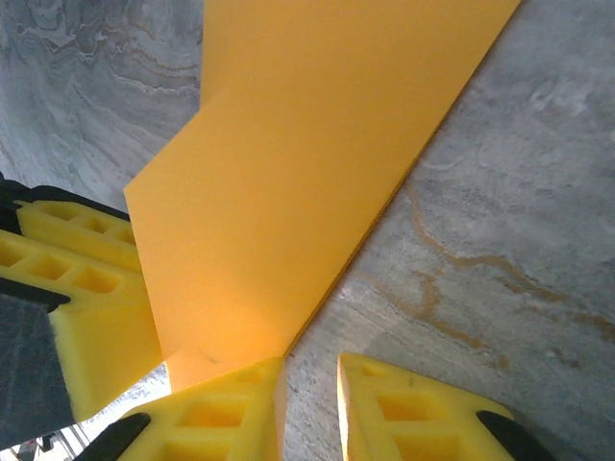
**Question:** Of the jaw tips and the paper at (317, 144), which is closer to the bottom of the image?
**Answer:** The jaw tips

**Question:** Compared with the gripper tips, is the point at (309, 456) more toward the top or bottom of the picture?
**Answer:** Bottom

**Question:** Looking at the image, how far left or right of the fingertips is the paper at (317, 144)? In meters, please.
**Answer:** Right 0.001 m

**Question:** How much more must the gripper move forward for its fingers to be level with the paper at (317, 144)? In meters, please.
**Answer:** 0.013 m

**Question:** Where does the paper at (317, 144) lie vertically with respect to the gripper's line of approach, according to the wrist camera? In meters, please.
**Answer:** Up 0.054 m

